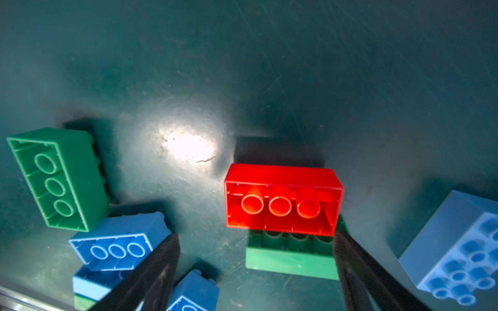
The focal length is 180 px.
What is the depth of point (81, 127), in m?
0.122
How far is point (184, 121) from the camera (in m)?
0.111
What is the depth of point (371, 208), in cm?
12.0
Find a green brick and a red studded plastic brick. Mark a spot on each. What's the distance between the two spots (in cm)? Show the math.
Green brick: pixel (57, 161), depth ≈ 10.7 cm
Red studded plastic brick: pixel (282, 199), depth ≈ 9.9 cm
Gap in the image plane ≈ 13.7 cm
Depth gap = 10.7 - 9.9 = 0.8 cm
Straight-line distance = √(gap in the image plane² + depth gap²) = √(13.7² + 0.8²) = 13.7 cm
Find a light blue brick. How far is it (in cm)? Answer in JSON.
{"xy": [194, 295], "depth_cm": 14.0}
